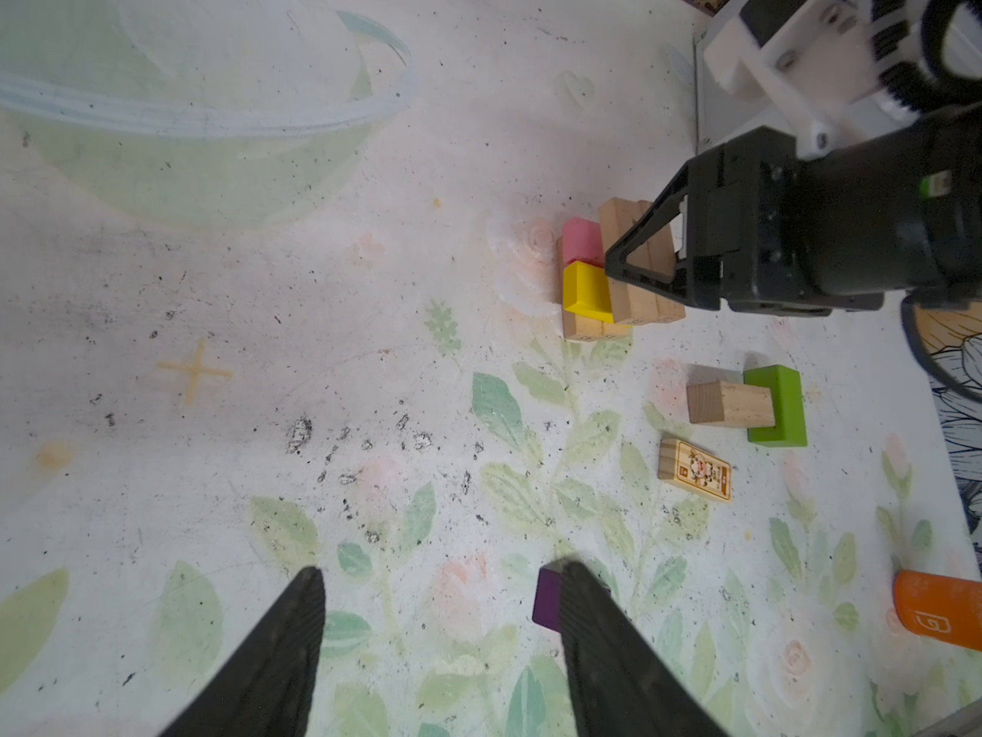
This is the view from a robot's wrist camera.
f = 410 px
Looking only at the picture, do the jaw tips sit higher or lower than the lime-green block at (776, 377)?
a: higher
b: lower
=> b
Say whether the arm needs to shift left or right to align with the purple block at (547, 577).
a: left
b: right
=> b
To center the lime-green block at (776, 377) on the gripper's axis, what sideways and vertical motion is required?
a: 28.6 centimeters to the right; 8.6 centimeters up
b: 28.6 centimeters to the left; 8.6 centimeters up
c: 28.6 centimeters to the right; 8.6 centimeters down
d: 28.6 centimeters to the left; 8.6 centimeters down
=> c
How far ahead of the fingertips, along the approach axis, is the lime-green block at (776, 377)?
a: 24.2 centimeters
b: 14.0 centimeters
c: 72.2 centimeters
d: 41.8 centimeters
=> a
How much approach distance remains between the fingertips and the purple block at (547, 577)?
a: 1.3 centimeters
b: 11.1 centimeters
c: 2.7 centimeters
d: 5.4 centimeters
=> b
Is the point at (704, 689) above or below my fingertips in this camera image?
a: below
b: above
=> a
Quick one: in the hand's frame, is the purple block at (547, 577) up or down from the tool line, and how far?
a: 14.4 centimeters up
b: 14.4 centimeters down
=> b
